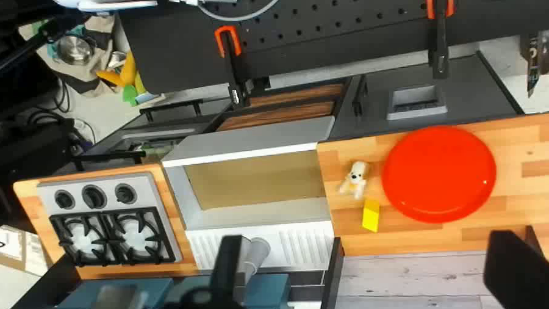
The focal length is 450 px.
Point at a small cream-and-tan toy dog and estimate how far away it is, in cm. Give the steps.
Pixel: (354, 185)
Opposite edges: (350, 193), (361, 161)
Size in pixels = √((361 − 350)² + (193 − 161)²) = 34 px
Actual size ≈ 6.1 cm
Depth = focal length × actual size ÷ size in pixels = 450 × 6.1 ÷ 34 = 80.7 cm
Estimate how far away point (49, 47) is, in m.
1.44
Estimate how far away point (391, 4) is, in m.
0.56
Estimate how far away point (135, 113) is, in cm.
159.5
